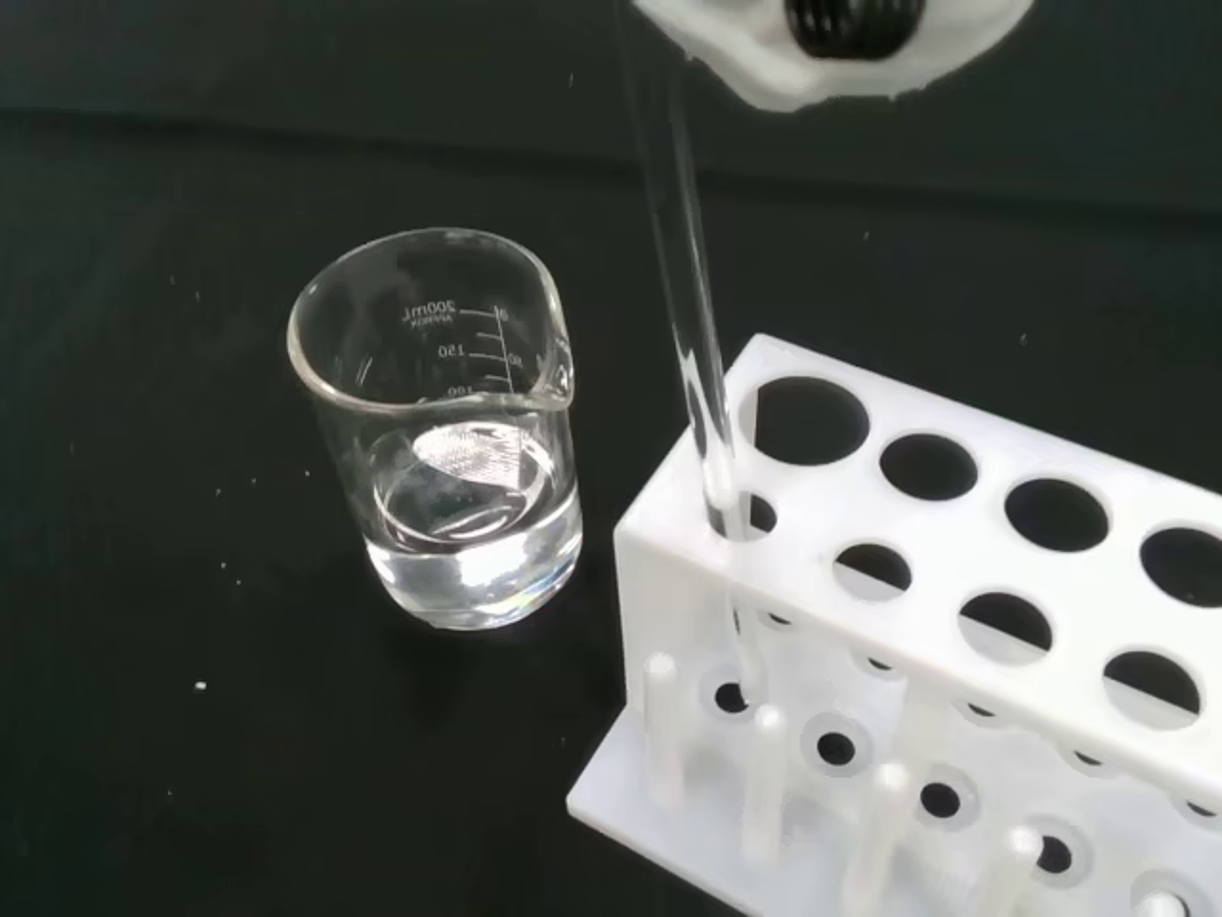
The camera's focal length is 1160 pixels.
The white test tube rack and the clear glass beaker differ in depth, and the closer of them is the white test tube rack.
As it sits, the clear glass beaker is 4in tall.
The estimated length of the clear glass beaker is 5in.
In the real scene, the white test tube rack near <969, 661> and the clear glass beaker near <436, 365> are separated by 7in, point to point.
